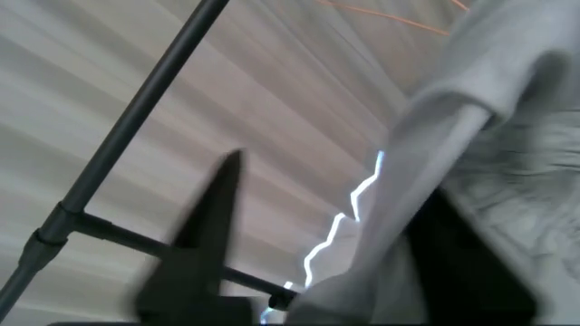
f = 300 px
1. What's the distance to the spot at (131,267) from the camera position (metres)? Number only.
1.069
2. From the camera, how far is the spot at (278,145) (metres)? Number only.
1.191
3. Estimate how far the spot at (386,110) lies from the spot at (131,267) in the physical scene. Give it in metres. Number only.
1.240
